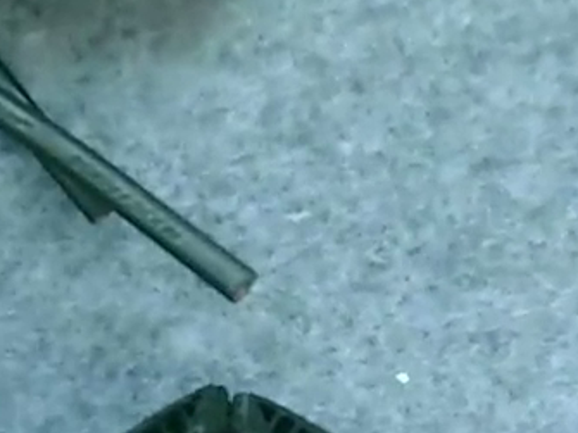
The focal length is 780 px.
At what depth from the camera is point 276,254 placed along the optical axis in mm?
134

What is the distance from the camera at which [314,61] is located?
0.445ft

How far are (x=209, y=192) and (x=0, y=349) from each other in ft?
0.14

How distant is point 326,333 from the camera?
0.439 feet

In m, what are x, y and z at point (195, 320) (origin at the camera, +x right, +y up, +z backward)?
(-0.016, -0.018, -0.133)

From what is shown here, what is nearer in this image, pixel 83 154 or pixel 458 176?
pixel 83 154

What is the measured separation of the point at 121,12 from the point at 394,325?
0.233 ft

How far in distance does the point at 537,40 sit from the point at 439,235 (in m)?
0.04

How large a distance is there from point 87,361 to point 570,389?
0.08 meters

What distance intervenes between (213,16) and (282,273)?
46mm

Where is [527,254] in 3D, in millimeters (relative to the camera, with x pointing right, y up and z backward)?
(42, -7, -136)

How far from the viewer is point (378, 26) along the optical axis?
0.448ft

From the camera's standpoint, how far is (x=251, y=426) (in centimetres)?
11.1

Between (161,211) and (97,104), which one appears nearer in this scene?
(161,211)

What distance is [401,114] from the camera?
136 millimetres

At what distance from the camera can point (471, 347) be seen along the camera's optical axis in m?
0.14

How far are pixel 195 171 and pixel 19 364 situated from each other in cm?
4.4

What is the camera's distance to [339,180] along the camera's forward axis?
0.14m

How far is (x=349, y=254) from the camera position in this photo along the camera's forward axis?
13.5cm

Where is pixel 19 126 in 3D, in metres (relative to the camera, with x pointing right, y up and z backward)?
(-0.040, 0.013, -0.116)
